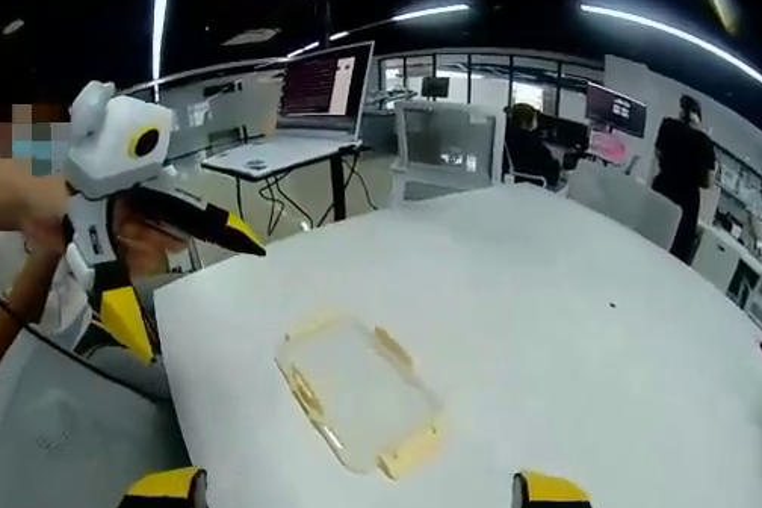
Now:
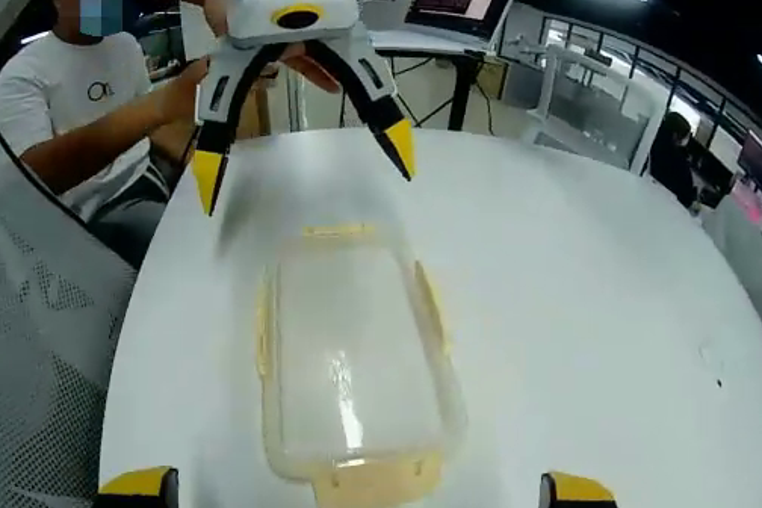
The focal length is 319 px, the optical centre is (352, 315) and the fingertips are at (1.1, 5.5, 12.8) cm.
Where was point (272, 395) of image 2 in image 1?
[328, 431]
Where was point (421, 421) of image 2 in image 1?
[418, 410]
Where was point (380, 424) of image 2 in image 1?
[397, 420]
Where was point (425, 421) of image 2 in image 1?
[421, 409]
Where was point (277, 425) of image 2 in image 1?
[341, 446]
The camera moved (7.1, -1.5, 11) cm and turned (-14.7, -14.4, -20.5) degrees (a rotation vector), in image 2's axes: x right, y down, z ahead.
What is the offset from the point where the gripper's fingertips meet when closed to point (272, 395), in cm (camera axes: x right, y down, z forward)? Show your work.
Match in image 1: (328, 431)
Lens distortion: small
Without the rotation = (328, 431) rotated by (14.7, 14.4, 20.5) degrees = (383, 345)
Disparity in x = 383 - 272 = 111 px
Pixels from centre = 383 - 352 = 31 px
Depth = (focal length · move right - pixels from centre · move ahead) / disparity = (319 · 7.1 - 31 · 11) / 111 = (2264.9 - 341) / 111 = 1923.9 / 111 = 17.3 cm
Right of the camera ≈ -4.5 cm
Down from the camera ≈ 4.5 cm
From the fingertips = (right, down, depth) - fingertips = (-4.5, 4.5, 17.3) - (1.1, 5.5, 12.8) = (-5.6, -1.0, 4.5) cm
Would the fingertips close on that exact spot? no
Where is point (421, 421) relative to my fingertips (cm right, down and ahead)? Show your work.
Match in image 1: (418, 410)
Lens distortion: small
Without the rotation = (418, 410) rotated by (14.7, 14.4, 20.5) degrees = (476, 362)
Disparity in y = 362 - 421 = -59 px
Pixels from centre = 362 - 315 = 47 px
Depth = (focal length · move down - pixels from centre · move ahead) / disparity = (319 · (-1.5) - 47 · 11) / (-59) = (-478.5 - 517) / (-59) = -995.5 / (-59) = 16.9 cm
Right of the camera ≈ 3.8 cm
Down from the camera ≈ 5.9 cm
From the fingertips = (right, down, depth) - fingertips = (3.8, 5.9, 16.9) - (1.1, 5.5, 12.8) = (2.7, 0.4, 4.1) cm
Would the fingertips close on that exact spot? no
